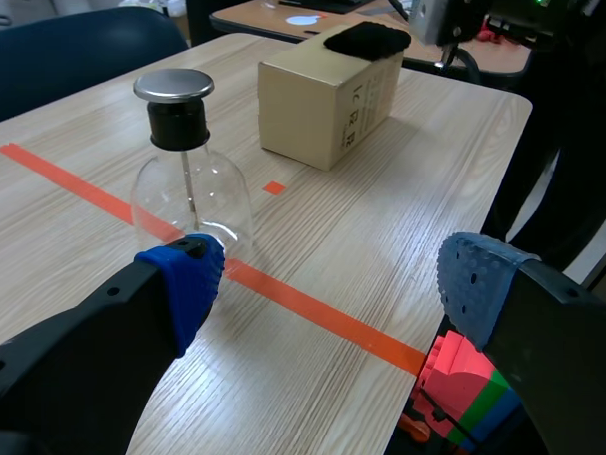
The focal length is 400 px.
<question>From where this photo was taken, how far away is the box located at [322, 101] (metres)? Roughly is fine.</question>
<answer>0.40 metres</answer>
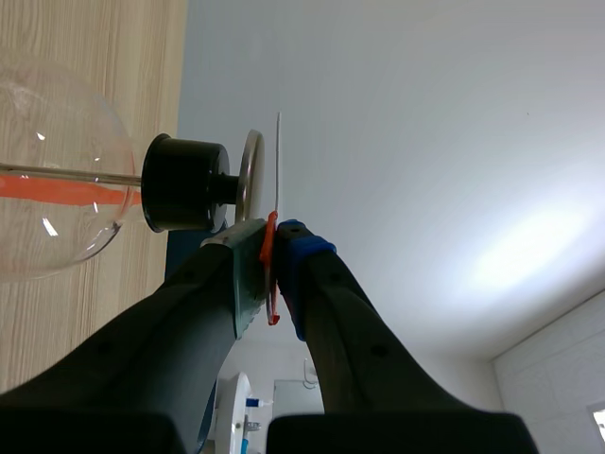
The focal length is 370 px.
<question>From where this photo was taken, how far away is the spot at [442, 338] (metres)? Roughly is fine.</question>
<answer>2.45 metres</answer>
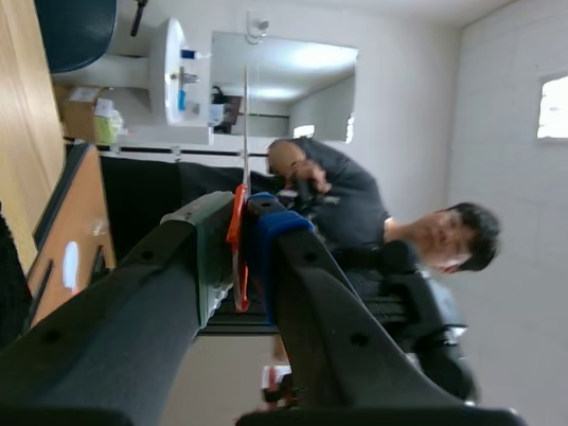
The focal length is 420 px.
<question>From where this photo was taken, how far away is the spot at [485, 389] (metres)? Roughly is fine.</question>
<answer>2.36 metres</answer>
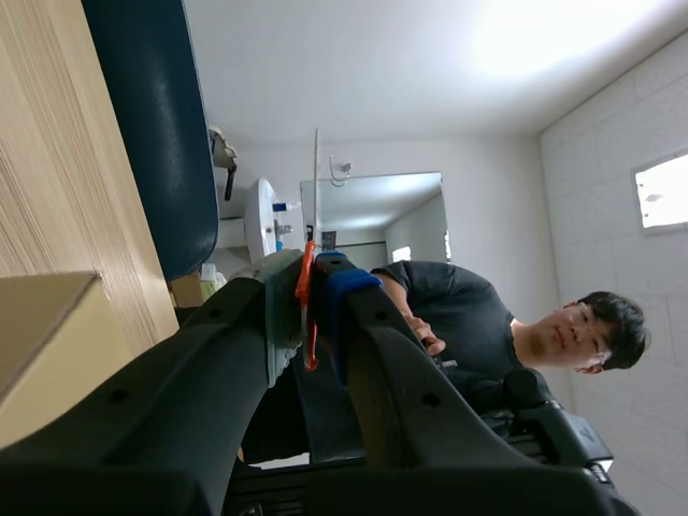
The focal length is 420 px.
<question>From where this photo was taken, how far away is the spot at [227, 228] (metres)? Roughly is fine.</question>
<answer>2.50 metres</answer>
